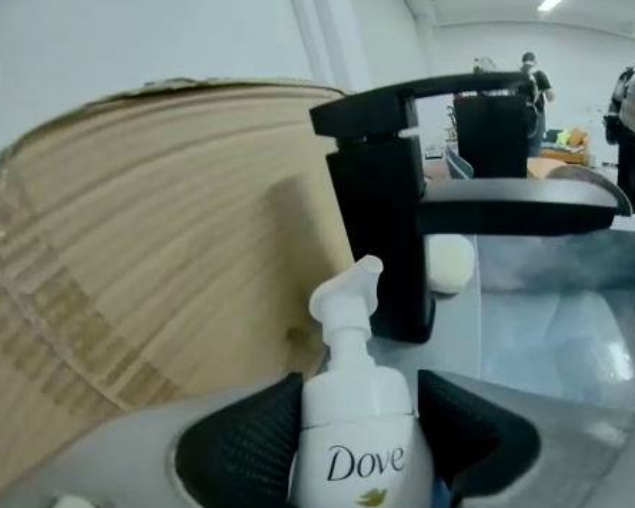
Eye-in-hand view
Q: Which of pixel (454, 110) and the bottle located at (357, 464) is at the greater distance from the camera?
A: Pixel (454, 110).
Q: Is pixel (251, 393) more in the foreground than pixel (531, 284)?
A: Yep.
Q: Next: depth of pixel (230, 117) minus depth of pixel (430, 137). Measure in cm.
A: Approx. -221.8 centimeters.
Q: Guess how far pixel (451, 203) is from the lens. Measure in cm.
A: Approx. 8.9 centimeters.
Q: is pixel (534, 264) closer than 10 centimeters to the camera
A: Nope.
